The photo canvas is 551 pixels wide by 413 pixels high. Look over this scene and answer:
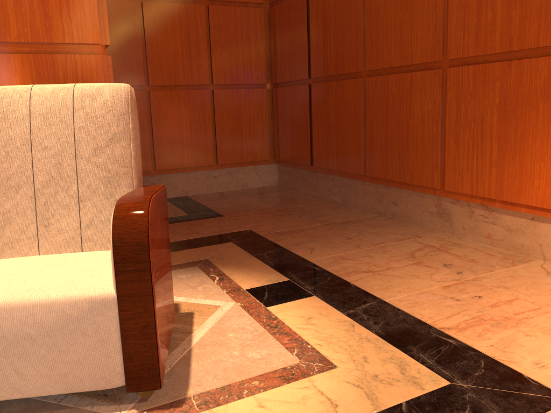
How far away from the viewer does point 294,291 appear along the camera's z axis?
223cm

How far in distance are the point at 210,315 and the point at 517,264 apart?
1605 millimetres

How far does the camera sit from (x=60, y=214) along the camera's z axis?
66.1 inches

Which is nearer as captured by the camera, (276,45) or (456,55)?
(456,55)

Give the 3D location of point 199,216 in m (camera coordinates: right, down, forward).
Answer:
(-0.61, 0.24, 3.86)

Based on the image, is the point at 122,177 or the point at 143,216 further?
the point at 122,177

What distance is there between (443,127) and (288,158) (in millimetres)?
2092

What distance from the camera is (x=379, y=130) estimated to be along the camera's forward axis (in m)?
3.52

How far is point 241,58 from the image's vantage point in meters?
4.82

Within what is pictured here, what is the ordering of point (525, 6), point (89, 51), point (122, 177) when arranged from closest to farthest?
point (122, 177)
point (89, 51)
point (525, 6)

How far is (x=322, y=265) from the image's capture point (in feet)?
8.43

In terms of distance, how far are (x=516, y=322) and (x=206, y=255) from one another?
5.49 ft

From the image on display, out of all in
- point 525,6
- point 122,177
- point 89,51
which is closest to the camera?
point 122,177

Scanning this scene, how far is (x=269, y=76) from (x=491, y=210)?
114 inches

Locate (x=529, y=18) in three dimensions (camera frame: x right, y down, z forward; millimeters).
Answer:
(1270, -844, 2382)

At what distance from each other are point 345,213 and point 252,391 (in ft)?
8.00

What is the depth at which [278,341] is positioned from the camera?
176cm

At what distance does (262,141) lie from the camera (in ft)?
16.5

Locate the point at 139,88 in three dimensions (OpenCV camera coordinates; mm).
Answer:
(-1265, -917, 4440)

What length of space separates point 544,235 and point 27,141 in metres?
2.45

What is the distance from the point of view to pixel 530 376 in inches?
58.0

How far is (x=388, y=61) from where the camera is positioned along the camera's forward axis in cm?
335

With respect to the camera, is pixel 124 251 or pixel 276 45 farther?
pixel 276 45
